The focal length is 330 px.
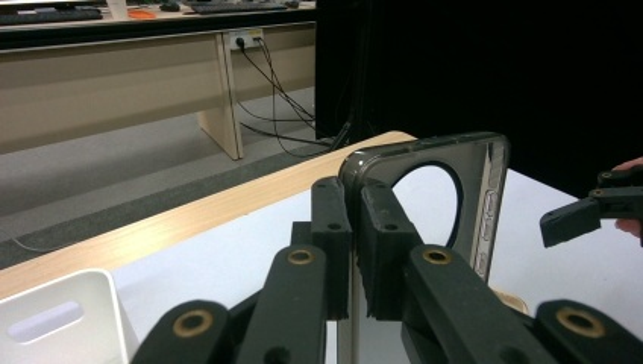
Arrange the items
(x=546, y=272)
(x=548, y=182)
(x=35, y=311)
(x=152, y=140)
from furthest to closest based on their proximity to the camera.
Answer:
(x=152, y=140), (x=548, y=182), (x=546, y=272), (x=35, y=311)

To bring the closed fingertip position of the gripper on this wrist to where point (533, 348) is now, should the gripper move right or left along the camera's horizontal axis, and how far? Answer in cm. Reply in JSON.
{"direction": "right", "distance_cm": 2.0}

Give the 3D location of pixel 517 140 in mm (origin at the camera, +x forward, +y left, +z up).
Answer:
(1064, -640, 137)

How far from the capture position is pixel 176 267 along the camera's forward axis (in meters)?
0.359

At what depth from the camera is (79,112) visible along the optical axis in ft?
4.376

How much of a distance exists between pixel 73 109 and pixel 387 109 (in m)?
1.307

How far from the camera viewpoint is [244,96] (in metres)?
1.692

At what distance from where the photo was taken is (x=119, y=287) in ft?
1.102

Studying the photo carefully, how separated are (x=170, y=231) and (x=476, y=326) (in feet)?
1.482

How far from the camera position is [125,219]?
1.440 m

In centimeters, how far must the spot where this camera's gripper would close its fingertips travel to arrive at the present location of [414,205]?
36.2

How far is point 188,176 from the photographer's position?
1.720m

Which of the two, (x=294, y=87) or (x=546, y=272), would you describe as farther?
(x=294, y=87)

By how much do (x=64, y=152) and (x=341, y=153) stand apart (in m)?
2.027

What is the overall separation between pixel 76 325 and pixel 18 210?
1717 mm

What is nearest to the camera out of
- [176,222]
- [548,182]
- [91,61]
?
[176,222]

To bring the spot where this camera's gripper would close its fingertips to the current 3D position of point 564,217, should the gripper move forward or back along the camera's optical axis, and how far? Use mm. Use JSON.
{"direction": "forward", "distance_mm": 113}

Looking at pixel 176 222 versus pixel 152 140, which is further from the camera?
pixel 152 140

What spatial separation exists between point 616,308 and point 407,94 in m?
1.146

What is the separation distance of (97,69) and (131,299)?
1324 mm

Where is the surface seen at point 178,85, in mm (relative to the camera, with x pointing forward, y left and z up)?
(1495, 652, 441)

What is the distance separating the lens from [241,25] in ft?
3.599

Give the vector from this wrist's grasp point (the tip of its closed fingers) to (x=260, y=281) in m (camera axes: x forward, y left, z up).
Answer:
(0.234, 0.074, -0.097)

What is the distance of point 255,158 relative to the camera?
187.9 cm

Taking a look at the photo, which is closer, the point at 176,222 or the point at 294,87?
the point at 176,222

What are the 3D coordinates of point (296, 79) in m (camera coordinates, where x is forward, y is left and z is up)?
(1.785, 0.134, 0.557)

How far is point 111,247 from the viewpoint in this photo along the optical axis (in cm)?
41.2
